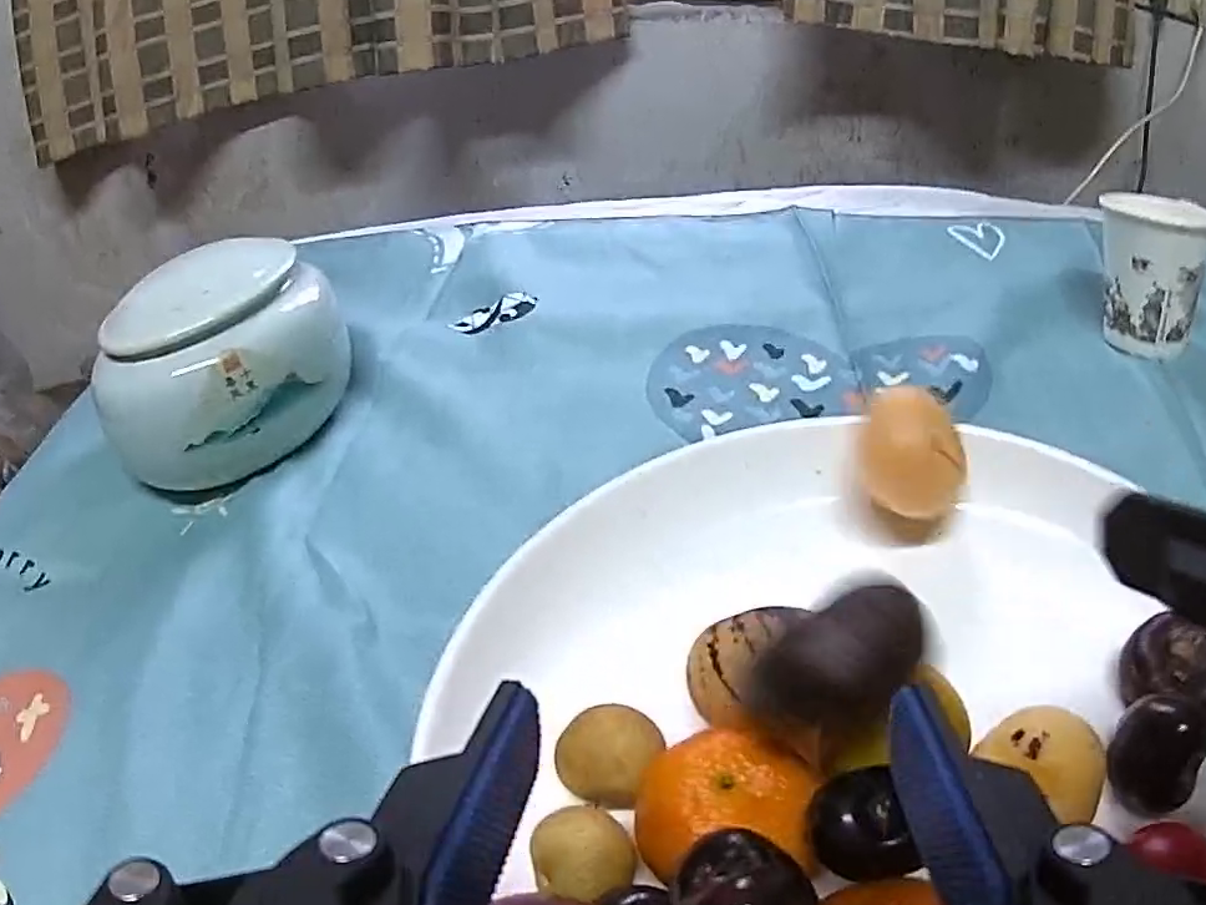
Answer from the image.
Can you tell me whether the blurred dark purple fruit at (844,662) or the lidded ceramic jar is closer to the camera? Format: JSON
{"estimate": "blurred dark purple fruit"}
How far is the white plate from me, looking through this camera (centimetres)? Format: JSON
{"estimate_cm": 24.9}
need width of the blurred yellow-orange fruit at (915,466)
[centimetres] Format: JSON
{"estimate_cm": 3.8}
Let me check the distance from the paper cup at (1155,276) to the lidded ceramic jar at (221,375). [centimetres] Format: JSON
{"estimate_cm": 45.7}
